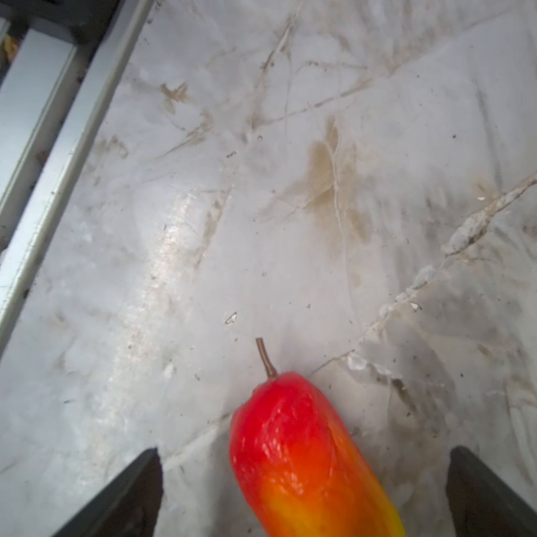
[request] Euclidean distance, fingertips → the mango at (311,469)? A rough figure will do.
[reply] 3 mm
